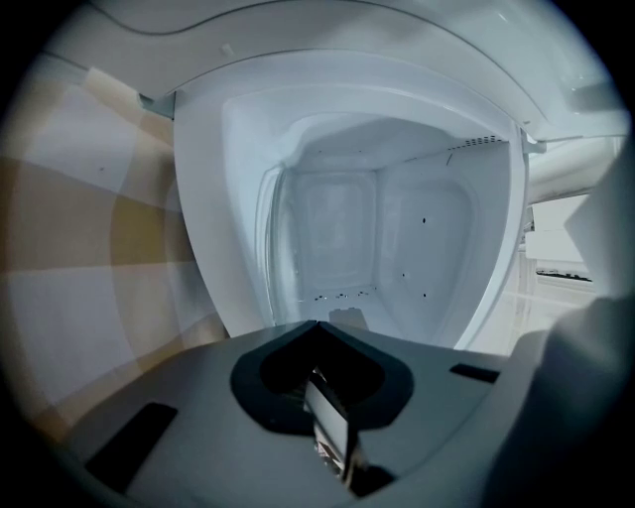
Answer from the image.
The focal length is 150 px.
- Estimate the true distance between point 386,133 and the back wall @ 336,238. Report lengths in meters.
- 0.225m.
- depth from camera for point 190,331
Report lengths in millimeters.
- 67mm.
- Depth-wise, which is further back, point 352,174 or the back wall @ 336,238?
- The back wall @ 336,238.
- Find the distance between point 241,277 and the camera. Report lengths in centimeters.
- 7.0cm.
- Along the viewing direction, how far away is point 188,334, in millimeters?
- 65mm.
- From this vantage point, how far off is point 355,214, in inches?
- 12.1in.
